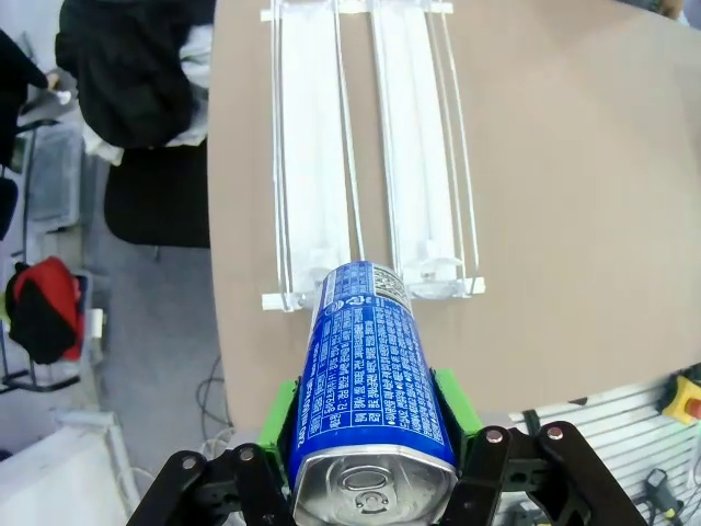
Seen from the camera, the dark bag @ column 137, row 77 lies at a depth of 27.5 in.
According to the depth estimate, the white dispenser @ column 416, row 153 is 17.0 in from the camera.
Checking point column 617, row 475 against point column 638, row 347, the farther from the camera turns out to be point column 617, row 475.
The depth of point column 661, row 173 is 17.1 in.
